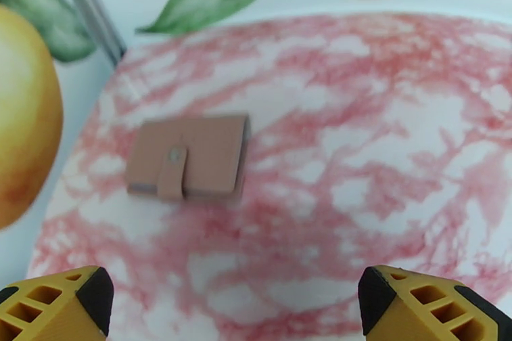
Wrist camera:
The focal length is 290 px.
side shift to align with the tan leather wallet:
Left: 1.7 inches.
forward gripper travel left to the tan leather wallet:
5.4 inches.
